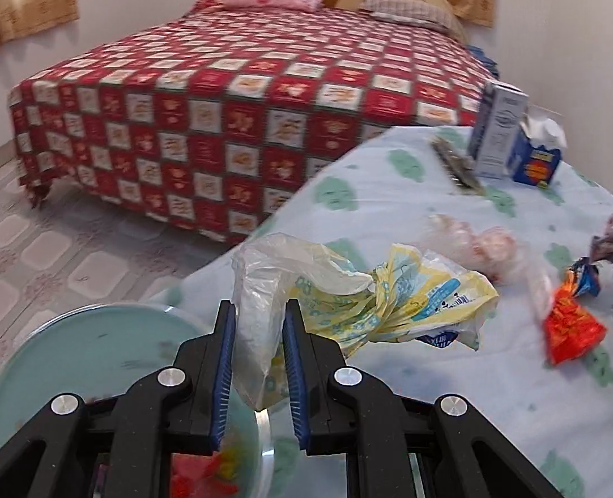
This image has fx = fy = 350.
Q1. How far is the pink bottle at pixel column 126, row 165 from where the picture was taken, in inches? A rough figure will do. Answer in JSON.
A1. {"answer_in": null}

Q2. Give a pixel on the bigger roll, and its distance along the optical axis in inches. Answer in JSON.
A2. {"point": null, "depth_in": null}

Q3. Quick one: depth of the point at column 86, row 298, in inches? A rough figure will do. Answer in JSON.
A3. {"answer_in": 37}

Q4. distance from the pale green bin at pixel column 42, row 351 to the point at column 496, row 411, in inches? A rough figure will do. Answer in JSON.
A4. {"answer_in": 14}

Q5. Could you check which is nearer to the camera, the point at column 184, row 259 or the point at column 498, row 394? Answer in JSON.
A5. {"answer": "point at column 498, row 394"}

